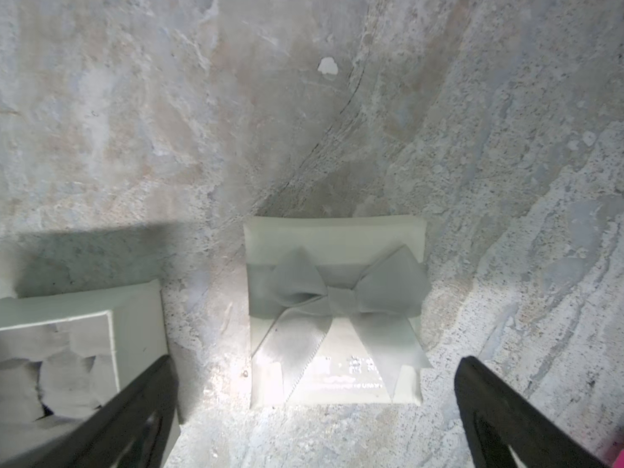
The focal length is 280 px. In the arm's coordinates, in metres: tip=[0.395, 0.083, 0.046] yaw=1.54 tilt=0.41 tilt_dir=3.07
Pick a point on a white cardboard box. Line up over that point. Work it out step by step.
White cardboard box: pixel (132, 300)
Going straight down, the gripper lands at: (312, 317)
Offset right in the picture ≈ -0.074 m
Offset up in the picture ≈ 0.016 m
Picture right, in the arm's axes = (cos(yaw), sin(yaw)) = (cos(1.54), sin(1.54)) = (0.031, 1.000)
Picture up, in the arm's axes = (-sin(yaw), cos(yaw)) = (-1.000, 0.031)
Move = offset right × picture right + offset up × picture up = -0.074 × (0.031, 1.000) + 0.016 × (-1.000, 0.031) = (-0.018, -0.074) m
New position = tip + move = (0.395, 0.083) + (-0.018, -0.074) = (0.377, 0.009) m
Length of the move = √((-0.018)² + (-0.074)²) = 0.076 m
Lined up already (within 0.02 m)? 0.076 ≥ 0.02, so no
